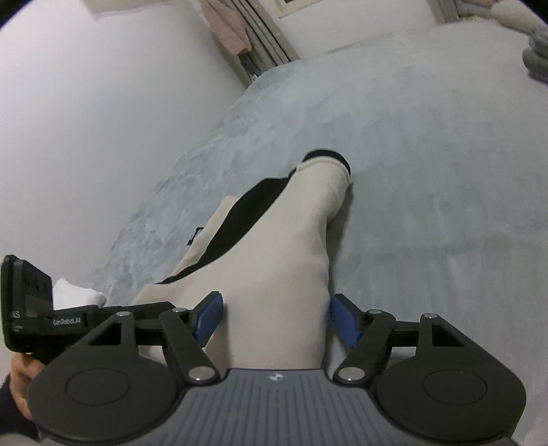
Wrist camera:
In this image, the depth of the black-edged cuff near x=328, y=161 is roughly 7.8 inches.
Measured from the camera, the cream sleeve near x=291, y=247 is 5.8 inches away.
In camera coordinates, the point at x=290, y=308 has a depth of 5.0 inches.
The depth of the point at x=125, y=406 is 1.6 inches.
